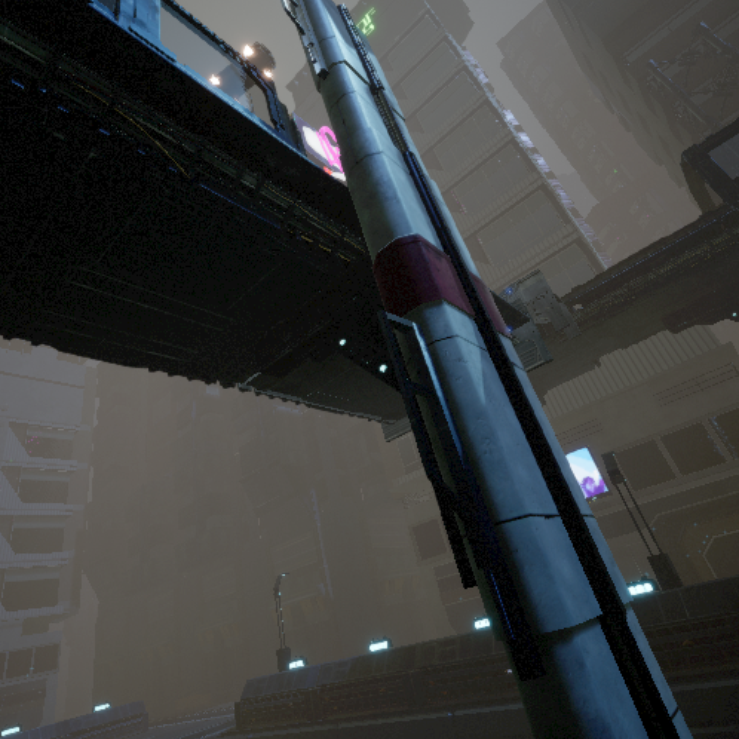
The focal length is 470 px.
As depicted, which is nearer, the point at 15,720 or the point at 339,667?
the point at 339,667

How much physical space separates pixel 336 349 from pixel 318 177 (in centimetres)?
278

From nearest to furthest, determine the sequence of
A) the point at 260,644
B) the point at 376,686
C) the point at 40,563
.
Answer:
1. the point at 376,686
2. the point at 260,644
3. the point at 40,563

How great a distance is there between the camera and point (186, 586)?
182ft

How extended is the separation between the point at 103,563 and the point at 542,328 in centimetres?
6643

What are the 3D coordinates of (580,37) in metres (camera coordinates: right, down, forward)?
(16.98, -26.87, 37.40)

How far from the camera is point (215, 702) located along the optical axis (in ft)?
158

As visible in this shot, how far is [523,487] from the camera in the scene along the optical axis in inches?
191

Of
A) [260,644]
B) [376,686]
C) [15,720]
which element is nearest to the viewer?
[376,686]

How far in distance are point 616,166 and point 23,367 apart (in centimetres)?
9539

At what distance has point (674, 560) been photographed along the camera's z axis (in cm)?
2820

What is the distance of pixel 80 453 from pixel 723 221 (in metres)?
78.0

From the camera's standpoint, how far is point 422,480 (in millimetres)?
39110

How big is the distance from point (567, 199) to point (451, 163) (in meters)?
26.0

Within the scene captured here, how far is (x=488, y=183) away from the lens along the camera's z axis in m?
41.6

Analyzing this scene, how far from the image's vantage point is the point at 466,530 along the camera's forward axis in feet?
14.8

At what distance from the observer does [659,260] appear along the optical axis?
1774cm

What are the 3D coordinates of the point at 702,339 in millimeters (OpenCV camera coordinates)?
(19402, -1956, 29247)

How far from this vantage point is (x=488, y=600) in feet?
15.3

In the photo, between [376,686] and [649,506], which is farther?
[649,506]

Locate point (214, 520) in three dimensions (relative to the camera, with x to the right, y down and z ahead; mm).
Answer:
(-16617, 15756, 50903)

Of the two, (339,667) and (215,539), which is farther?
(215,539)

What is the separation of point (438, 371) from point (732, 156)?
30517mm
